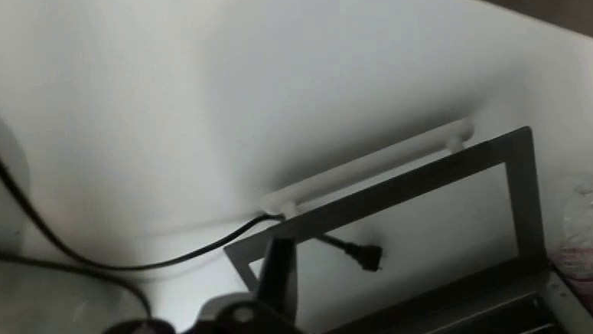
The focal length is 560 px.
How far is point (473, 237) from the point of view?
0.553m

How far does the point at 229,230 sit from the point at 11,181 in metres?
0.183

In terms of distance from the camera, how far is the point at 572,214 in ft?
1.759

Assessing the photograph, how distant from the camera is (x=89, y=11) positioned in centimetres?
43.5

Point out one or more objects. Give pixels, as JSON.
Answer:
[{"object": "black-framed rectangular glass door", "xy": [439, 224]}]

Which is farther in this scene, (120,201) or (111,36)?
(120,201)

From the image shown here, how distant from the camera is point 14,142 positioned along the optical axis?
46.9 centimetres

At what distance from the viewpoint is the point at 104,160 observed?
48.5cm

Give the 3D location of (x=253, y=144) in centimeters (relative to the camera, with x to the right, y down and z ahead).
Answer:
(-3.7, -1.9, 49.7)

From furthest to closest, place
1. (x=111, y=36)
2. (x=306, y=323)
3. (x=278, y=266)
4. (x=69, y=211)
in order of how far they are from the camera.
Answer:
(x=306, y=323) → (x=69, y=211) → (x=111, y=36) → (x=278, y=266)

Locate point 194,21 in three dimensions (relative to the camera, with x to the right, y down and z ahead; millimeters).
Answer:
(-77, -111, 447)

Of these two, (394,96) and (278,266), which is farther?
(394,96)

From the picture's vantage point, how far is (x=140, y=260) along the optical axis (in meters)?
0.529

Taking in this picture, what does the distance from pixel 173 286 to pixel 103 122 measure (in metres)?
0.171

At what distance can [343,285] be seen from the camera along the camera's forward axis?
0.565 m

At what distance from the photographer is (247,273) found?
50.0cm

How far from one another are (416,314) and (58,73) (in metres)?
0.390

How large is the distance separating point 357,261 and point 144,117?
0.238m
